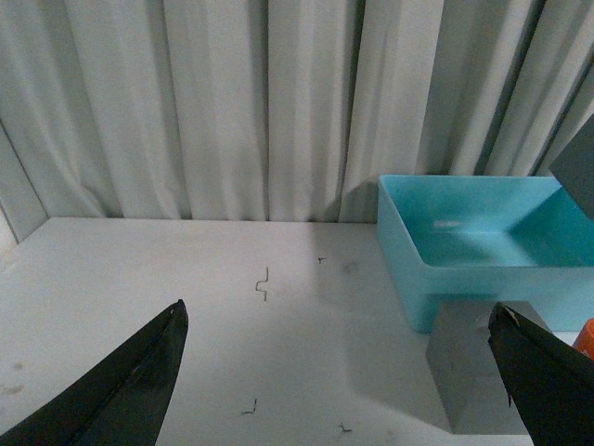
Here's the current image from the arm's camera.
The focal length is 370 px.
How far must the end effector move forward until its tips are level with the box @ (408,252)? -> Estimated 27.9 centimeters.
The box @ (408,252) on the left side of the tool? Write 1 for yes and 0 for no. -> 0
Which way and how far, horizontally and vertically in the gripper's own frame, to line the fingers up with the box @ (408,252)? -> It's 12.1 centimeters right and 16.8 centimeters down in the gripper's frame.
